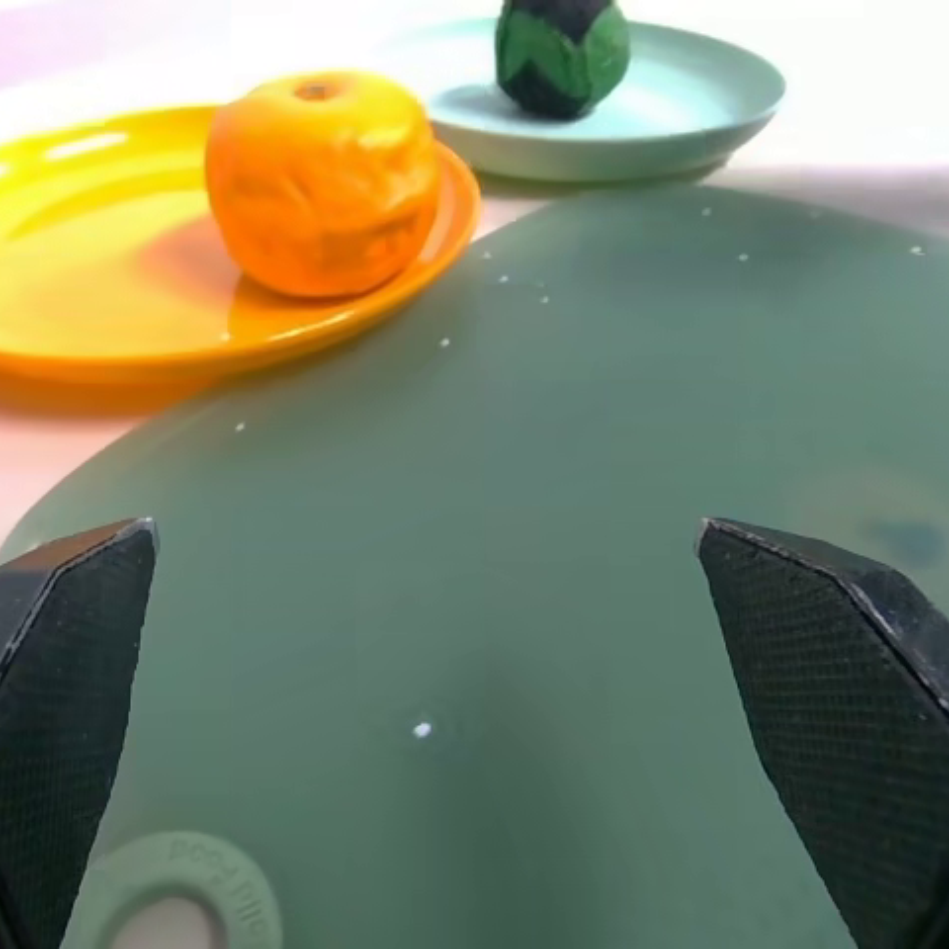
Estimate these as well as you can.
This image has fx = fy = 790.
If this picture were rotated 180 degrees, would the orange fruit at pixel (x=321, y=163) end up to the left or right of the green fruit at pixel (x=562, y=50)?
right
Dragging a cursor across the photo from the left edge to the right edge, which would it pass first, the green fruit at pixel (x=562, y=50) or the orange fruit at pixel (x=321, y=163)?
the orange fruit
